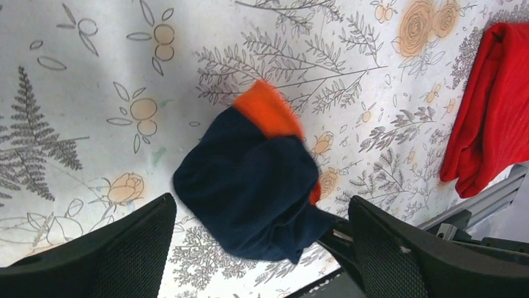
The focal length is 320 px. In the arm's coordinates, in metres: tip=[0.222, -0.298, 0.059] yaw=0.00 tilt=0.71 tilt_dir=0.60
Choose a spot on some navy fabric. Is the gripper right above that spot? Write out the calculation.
Navy fabric: at (245, 177)
Going straight down, the gripper lands at: (262, 199)
Gap right in the picture ≈ -0.010 m
Gap up in the picture ≈ 0.016 m
Picture right, in the arm's axes = (cos(yaw), sin(yaw)) = (cos(0.00), sin(0.00)) = (1.000, 0.000)
Picture up, in the arm's axes = (-sin(yaw), cos(yaw)) = (0.000, 1.000)
Move = gap right * picture right + gap up * picture up = -0.010 * (1.000, 0.000) + 0.016 * (0.000, 1.000) = (-0.010, 0.016) m
New position = tip + move = (0.222, -0.298) + (-0.010, 0.016) = (0.212, -0.282) m
Distance to move = sqrt((-0.010)^2 + 0.016^2) = 0.019 m
Lined up (within 0.02 m)? 0.019 < 0.02, so yes
